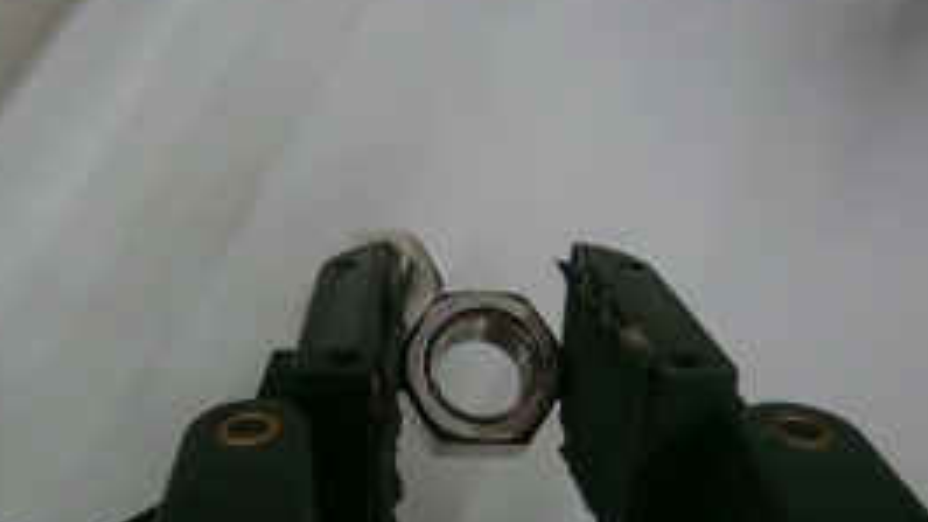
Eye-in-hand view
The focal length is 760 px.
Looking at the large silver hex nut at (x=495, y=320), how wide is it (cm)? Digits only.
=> 1.8
